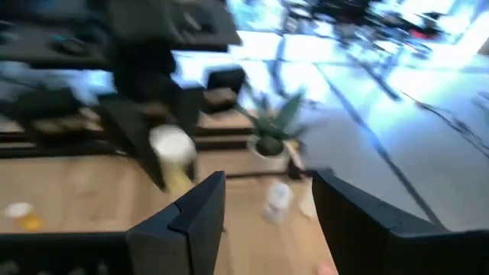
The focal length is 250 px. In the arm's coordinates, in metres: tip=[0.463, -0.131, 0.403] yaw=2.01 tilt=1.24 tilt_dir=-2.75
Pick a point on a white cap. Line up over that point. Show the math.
White cap: at (172, 143)
Spot straight below the gripper: below the picture
Error right in the picture ≈ -0.064 m
Error up in the picture ≈ 0.072 m
Picture right, in the arm's axes = (cos(yaw), sin(yaw)) = (cos(2.01), sin(2.01)) = (-0.425, 0.905)
Picture up, in the arm's axes = (-sin(yaw), cos(yaw)) = (-0.905, -0.425)
Move = error right × picture right + error up × picture up = -0.064 × (-0.425, 0.905) + 0.072 × (-0.905, -0.425) = (-0.038, -0.089) m
Target = tip + move = (0.463, -0.131) + (-0.038, -0.089) = (0.425, -0.220) m
Distance to move = √((-0.038)² + (-0.089)²) = 0.097 m
Lined up before moving (within 0.02 m)? 0.097 ≥ 0.02, so no
